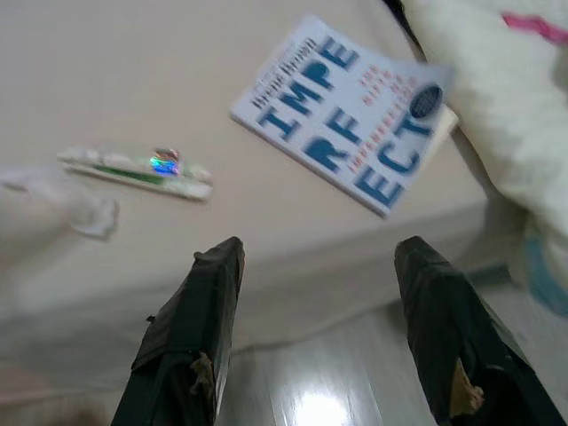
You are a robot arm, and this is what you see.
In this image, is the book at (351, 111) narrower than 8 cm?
No
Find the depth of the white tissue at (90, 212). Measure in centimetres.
Its depth is about 32.3 cm.
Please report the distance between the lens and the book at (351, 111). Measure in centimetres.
It's 36.1 cm away.
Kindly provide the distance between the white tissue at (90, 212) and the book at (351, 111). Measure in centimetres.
Roughly 26.8 cm in a straight line.
